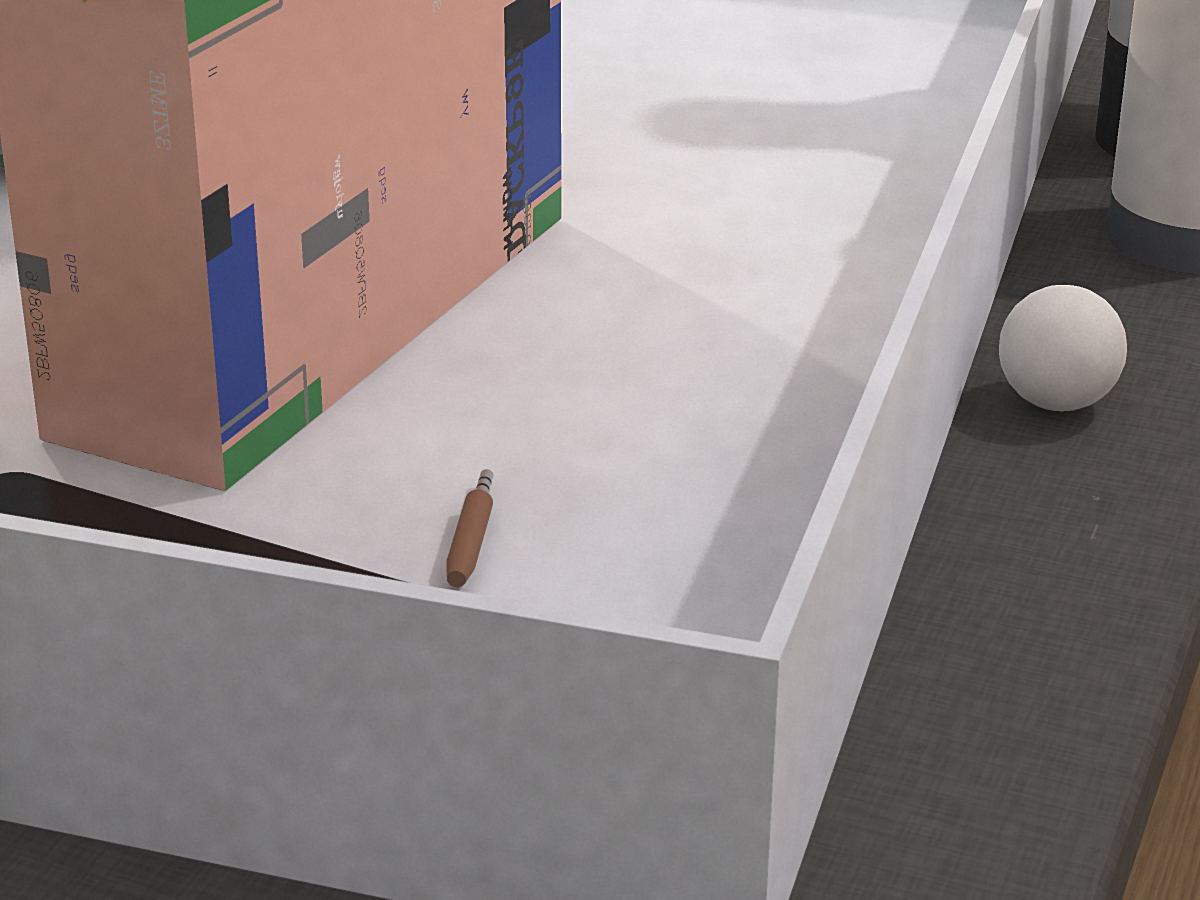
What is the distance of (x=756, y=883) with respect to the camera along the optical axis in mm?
455

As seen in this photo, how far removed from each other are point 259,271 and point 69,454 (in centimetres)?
7.7

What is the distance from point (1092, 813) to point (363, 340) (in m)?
0.256

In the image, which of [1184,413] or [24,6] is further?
[1184,413]

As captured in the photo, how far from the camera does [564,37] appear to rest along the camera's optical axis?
2.995 ft

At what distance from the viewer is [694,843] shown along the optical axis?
455 millimetres

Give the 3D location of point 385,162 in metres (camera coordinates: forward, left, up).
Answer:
(0.654, 0.059, 0.079)

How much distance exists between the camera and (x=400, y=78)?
25.63 inches

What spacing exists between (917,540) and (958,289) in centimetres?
7.0

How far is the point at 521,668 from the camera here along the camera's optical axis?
447 millimetres

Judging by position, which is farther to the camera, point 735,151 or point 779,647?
point 735,151

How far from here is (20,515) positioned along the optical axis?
59.2 centimetres

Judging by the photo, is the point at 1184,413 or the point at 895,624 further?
the point at 1184,413

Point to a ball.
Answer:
[1062,348]

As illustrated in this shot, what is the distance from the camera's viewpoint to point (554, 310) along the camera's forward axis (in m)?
0.711

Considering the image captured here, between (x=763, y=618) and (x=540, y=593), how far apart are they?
0.179 ft

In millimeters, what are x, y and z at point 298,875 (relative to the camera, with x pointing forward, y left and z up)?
(489, 62, -87)

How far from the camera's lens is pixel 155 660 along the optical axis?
1.548ft
